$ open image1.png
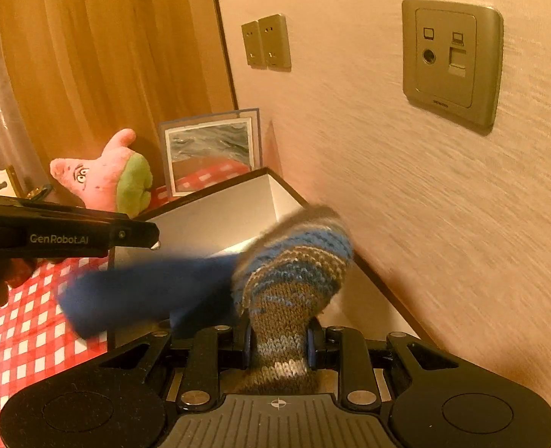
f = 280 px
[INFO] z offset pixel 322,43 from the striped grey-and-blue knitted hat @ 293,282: 154 millimeters
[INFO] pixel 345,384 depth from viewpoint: 59 millimeters
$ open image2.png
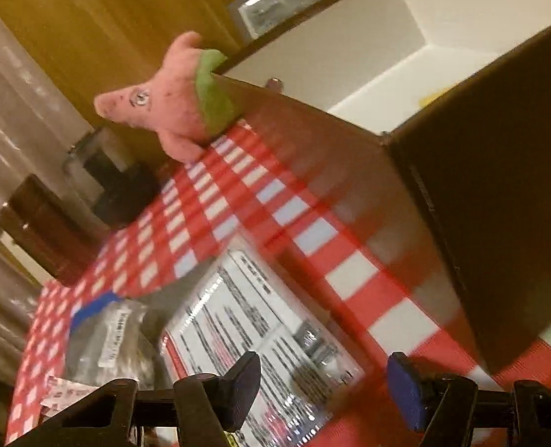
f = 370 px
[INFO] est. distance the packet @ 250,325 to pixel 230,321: 17 millimeters
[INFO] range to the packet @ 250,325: 202 millimeters
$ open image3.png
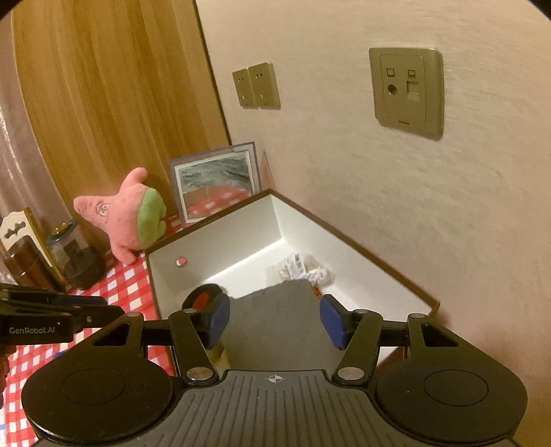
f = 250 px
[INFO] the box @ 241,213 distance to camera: 442 millimeters
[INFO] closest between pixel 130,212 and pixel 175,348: Pixel 175,348
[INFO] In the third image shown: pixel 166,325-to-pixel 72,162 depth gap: 394 millimeters
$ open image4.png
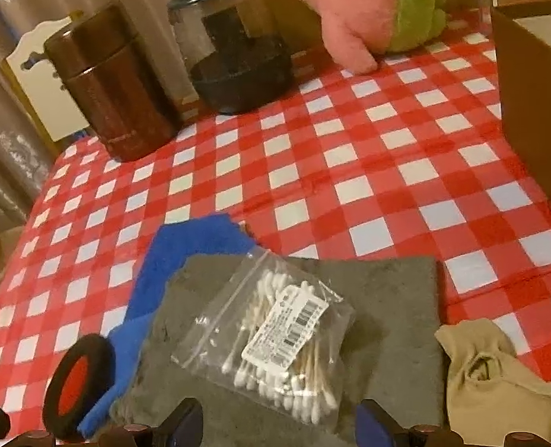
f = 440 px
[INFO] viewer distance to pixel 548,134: 243 millimeters
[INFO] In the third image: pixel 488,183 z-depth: 166 millimeters
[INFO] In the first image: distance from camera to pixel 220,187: 393 millimeters
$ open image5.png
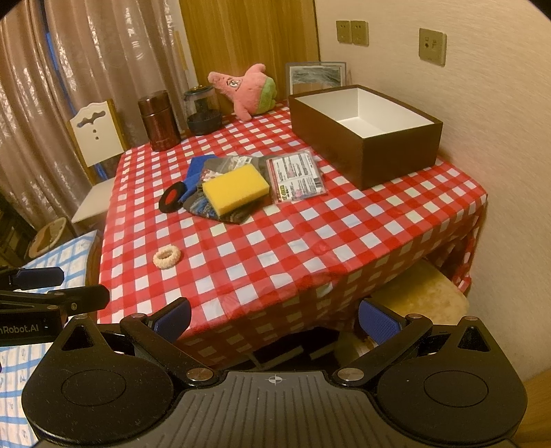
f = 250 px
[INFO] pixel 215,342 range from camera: 387 millimeters
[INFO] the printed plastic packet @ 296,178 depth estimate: 522 millimeters
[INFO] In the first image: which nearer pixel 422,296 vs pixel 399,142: Pixel 399,142
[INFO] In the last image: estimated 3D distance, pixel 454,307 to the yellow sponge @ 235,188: 559 millimeters
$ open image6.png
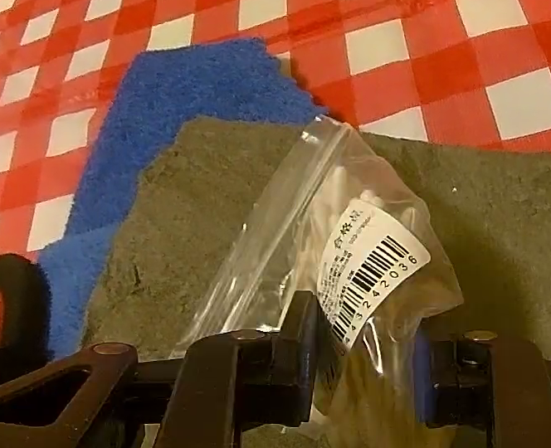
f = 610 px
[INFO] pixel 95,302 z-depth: 200 millimeters
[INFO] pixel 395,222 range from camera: 131 millimeters
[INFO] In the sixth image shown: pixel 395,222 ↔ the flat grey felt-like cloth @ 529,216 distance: 77 millimeters
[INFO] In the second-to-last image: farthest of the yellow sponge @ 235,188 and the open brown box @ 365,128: The open brown box
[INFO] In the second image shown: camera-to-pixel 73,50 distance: 547 millimeters
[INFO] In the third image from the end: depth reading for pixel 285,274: 261 millimeters
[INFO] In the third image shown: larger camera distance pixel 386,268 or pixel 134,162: Pixel 134,162
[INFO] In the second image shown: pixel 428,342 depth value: 151 millimeters
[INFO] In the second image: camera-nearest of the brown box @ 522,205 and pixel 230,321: The brown box @ 522,205
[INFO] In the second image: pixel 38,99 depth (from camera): 1229 millimeters
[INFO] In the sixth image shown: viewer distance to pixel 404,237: 128 millimeters
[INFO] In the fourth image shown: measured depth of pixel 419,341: 226 millimeters
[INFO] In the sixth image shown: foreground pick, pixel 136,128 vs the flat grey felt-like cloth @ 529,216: The flat grey felt-like cloth @ 529,216
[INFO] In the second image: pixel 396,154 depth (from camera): 65 millimeters
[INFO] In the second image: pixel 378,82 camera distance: 390 millimeters
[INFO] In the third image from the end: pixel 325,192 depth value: 363 millimeters
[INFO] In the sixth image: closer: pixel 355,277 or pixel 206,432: Pixel 206,432
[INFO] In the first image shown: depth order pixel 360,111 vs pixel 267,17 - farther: Pixel 267,17
